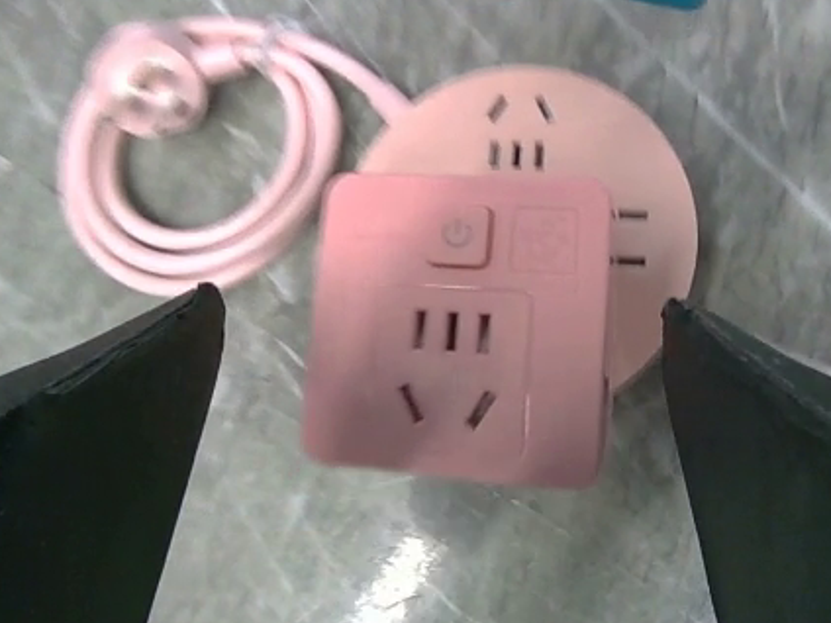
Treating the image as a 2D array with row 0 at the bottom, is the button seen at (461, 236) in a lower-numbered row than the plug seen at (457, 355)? no
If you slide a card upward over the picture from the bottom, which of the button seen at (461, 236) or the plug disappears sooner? the plug
